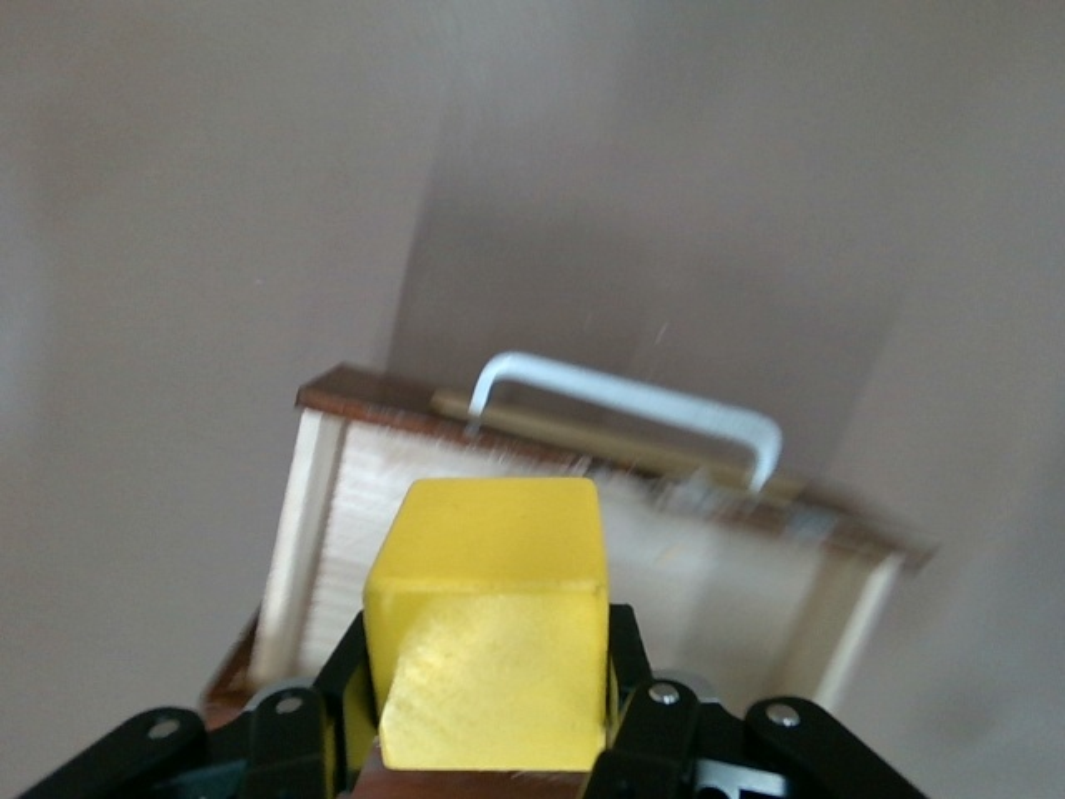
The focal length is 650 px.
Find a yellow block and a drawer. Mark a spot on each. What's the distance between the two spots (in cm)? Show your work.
Yellow block: at (486, 640), depth ~ 13.4 cm
Drawer: at (664, 573), depth ~ 41.8 cm
Offset across the image ~ 11.2 cm
Depth offset = 41.8 - 13.4 = 28.4 cm
Distance = sqrt(offset across the image**2 + depth offset**2) = sqrt(11.2**2 + 28.4**2) = 30.5 cm
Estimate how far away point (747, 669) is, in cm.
44.1
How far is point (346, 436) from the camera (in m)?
0.370
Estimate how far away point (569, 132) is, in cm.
43.7
